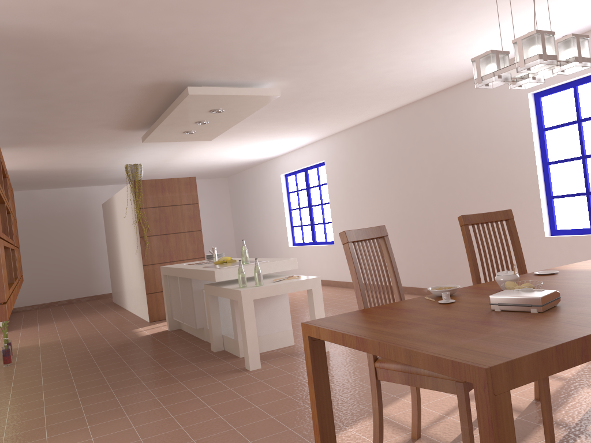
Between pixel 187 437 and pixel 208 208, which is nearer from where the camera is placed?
pixel 187 437

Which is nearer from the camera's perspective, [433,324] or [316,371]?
[433,324]

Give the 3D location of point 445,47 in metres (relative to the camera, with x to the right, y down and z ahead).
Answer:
(1.30, -1.52, 4.44)

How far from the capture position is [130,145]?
282 inches

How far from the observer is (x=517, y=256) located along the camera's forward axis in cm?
281

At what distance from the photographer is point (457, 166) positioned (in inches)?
236

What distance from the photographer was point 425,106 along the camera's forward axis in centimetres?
635

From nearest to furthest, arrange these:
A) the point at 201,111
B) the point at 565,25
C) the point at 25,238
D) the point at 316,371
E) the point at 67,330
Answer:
1. the point at 316,371
2. the point at 565,25
3. the point at 201,111
4. the point at 67,330
5. the point at 25,238

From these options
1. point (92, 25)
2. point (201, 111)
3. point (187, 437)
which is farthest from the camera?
point (201, 111)

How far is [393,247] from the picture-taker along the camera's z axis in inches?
283

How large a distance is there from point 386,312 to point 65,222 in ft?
34.5

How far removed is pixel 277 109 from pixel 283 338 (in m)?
2.75

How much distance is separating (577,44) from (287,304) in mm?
3408

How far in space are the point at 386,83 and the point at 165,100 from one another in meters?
2.31

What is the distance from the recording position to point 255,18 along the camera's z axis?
338cm

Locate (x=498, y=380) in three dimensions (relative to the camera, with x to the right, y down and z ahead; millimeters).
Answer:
(465, 365, 1174)

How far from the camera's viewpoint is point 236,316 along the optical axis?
455 centimetres

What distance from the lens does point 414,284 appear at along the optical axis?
6.89 m

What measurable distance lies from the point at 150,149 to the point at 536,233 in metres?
5.40

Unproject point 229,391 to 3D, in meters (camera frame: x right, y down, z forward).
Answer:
(-0.46, 1.20, 3.60)

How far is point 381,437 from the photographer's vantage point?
2.25 m

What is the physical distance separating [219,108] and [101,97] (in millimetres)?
1106
